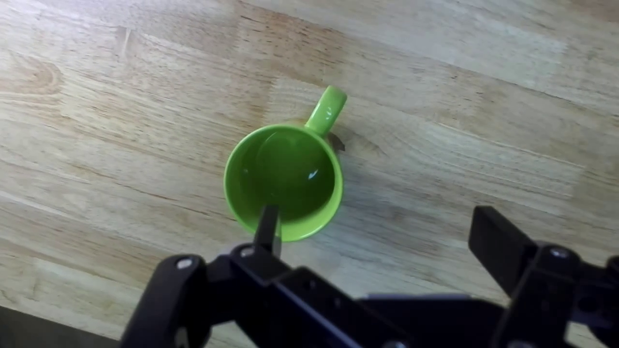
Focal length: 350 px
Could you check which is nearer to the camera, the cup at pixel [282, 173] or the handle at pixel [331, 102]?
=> the handle
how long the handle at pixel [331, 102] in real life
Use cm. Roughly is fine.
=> 4 cm
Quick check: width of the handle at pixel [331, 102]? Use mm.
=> 17 mm
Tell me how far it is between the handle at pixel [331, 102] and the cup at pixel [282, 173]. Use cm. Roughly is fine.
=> 11 cm
